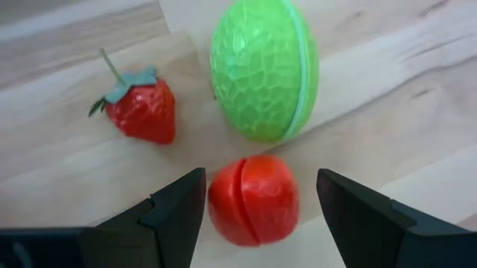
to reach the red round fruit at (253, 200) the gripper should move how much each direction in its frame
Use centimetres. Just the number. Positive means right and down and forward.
(-0.4, 0.5, -1.0)
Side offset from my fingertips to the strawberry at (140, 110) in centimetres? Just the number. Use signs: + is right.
-5.4
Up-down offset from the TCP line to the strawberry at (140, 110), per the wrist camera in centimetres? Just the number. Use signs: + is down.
-3.0
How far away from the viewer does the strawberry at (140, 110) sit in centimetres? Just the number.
10.5
